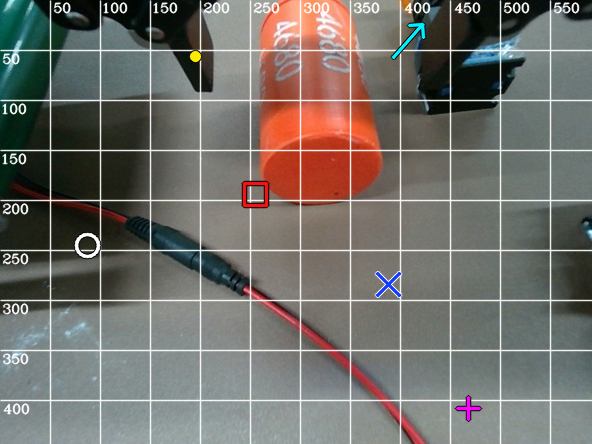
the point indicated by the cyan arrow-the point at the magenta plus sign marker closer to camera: the point at the magenta plus sign marker
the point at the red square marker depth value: 16.1 cm
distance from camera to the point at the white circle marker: 15.6 cm
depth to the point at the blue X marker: 13.6 cm
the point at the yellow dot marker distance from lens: 12.2 cm
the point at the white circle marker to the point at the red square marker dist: 7.7 cm
